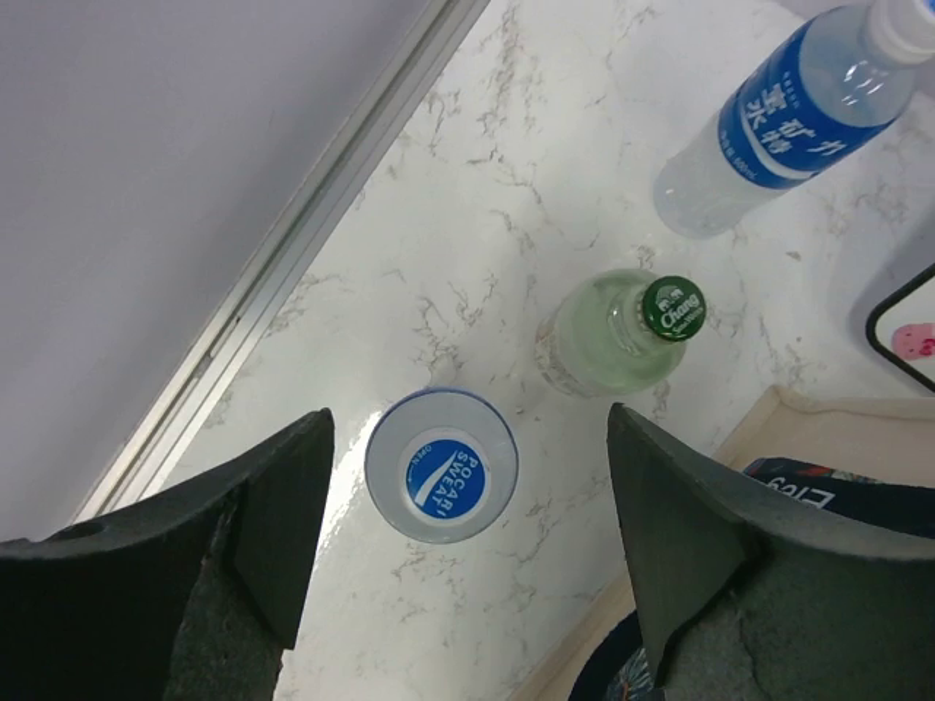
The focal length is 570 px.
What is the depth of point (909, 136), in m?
0.435
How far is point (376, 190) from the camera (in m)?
0.400
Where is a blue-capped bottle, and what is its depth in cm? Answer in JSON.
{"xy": [839, 81], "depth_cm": 24.6}
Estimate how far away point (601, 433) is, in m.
0.392
